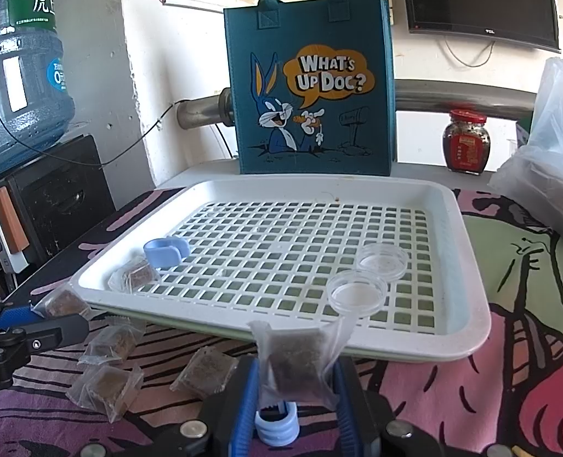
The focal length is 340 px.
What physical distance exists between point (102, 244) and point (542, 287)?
0.482m

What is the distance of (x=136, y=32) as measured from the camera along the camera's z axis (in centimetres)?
51.2

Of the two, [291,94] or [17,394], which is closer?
[17,394]

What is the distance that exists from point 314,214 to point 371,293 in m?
0.147

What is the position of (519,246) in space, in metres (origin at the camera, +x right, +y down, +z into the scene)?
(0.235, 0.010, 0.274)

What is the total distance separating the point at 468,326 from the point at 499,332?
0.061 metres

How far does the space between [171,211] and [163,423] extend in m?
0.260

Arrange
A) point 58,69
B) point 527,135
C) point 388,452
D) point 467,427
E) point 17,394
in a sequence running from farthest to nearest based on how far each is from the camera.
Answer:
point 58,69
point 527,135
point 17,394
point 467,427
point 388,452

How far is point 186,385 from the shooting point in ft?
0.558

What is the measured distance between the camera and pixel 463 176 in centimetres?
48.2

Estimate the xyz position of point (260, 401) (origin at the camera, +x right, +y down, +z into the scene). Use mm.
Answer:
(-8, 61, 109)

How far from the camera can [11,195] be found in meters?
0.387

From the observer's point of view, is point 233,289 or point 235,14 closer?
point 233,289

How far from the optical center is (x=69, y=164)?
503mm

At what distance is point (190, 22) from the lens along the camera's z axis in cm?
65.4

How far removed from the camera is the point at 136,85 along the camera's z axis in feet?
1.766

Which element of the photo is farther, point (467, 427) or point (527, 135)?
point (527, 135)

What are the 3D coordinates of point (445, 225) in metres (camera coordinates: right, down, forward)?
(0.143, -0.006, 0.272)

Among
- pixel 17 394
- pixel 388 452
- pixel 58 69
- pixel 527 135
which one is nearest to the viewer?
pixel 388 452

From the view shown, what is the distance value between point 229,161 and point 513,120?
1.798ft

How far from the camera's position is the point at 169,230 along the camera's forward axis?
36.8 cm

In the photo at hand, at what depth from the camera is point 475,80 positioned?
4.230 feet

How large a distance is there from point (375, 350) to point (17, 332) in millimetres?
190
